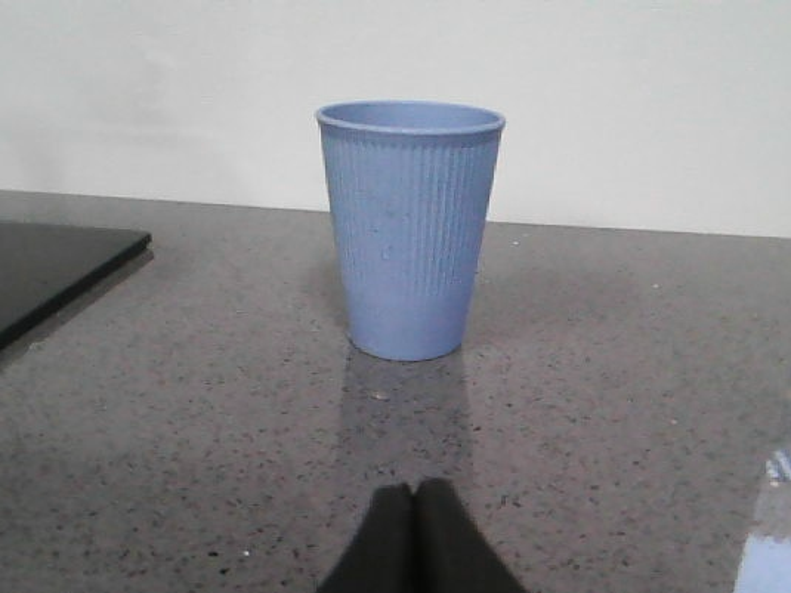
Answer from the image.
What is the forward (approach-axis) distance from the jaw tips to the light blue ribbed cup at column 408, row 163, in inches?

7.6

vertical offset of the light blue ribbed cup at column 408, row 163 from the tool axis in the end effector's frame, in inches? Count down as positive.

-1.4

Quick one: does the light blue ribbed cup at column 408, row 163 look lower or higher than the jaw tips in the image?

higher

